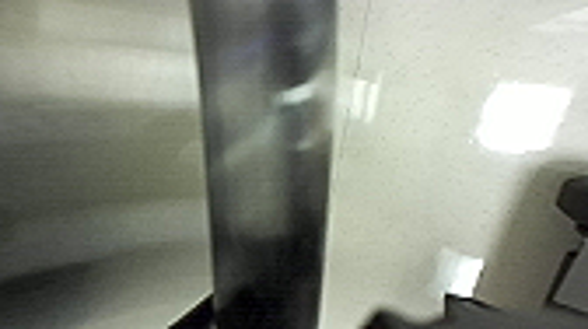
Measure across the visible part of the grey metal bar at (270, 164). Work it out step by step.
Real size ≈ 3.2 cm
Opposite edges: (208, 164), (327, 164)
Size in pixels = 327 − 208 = 119 px
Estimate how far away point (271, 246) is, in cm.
8.8
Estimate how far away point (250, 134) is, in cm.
7.8
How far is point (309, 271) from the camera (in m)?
0.093
